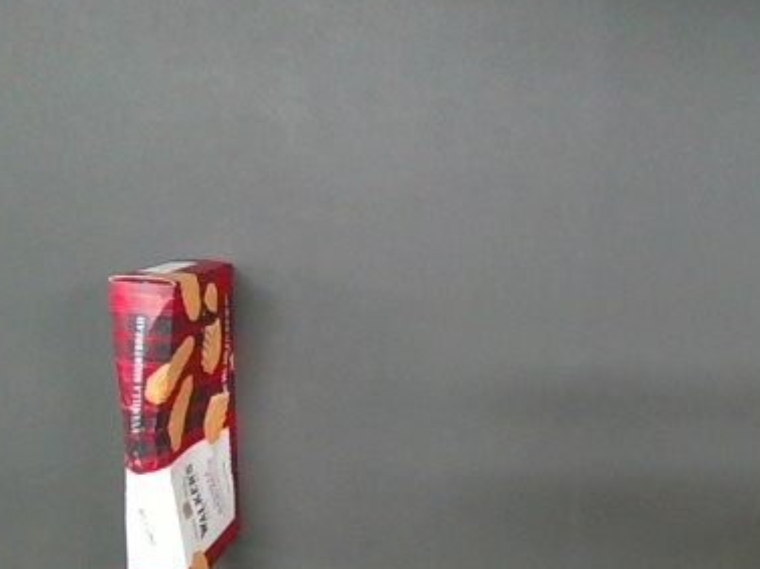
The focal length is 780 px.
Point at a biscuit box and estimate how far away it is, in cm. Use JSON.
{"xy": [169, 308], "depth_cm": 44.2}
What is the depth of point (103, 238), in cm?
52.2
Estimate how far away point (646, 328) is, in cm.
54.6
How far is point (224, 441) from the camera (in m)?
0.54
